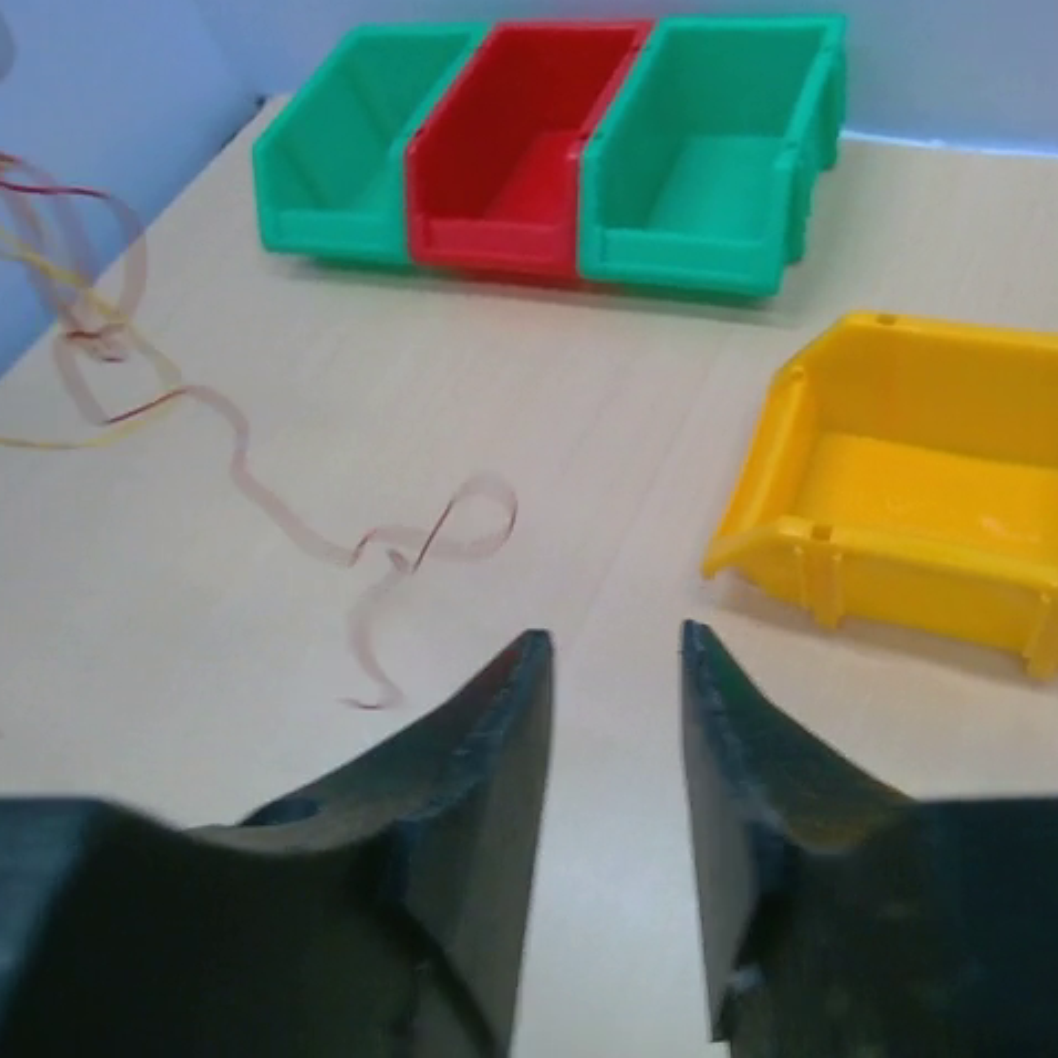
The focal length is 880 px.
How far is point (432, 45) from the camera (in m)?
0.613
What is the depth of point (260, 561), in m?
0.476
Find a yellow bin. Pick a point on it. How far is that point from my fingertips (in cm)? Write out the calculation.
Where the fingertips would meet: at (615, 646), depth ≈ 14.9 cm
Yellow bin: at (959, 481), depth ≈ 41.1 cm
Ahead = object depth − fingertip depth = 41.1 − 14.9 = 26.2 cm
Right of the fingertips ≈ 15.3 cm
Down from the fingertips ≈ -4.4 cm
Distance = √(ahead² + right² + down²) = √(26.2² + 15.3² + (-4.4)²) = 30.7 cm
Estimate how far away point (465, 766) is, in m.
0.086
